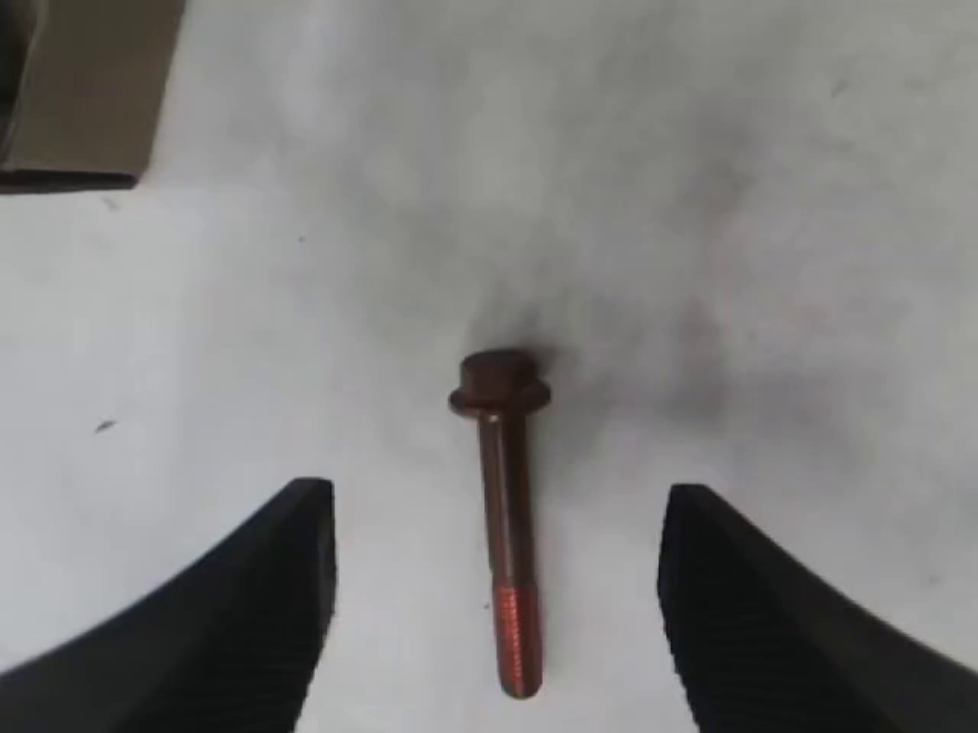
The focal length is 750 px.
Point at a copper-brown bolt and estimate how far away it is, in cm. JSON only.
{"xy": [500, 390], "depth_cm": 14.9}
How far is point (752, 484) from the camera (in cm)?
15.5
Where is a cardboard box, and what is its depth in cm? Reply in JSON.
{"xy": [83, 61], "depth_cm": 13.7}
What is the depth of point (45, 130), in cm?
13.4
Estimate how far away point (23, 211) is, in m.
0.175
